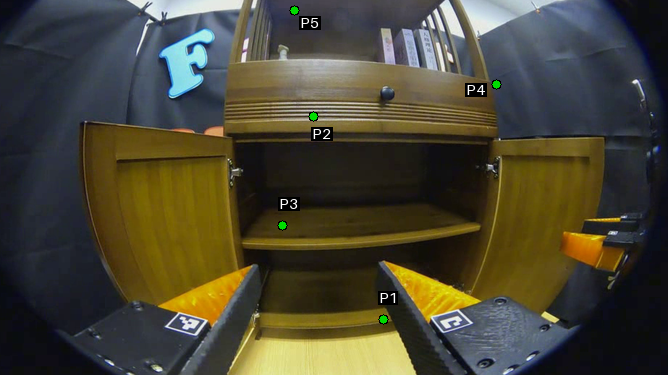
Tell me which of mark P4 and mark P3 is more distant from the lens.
mark P4
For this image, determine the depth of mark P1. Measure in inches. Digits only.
18.6
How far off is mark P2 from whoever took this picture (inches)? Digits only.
13.4
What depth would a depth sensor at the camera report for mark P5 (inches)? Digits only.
19.9
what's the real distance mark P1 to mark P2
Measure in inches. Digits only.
20.9
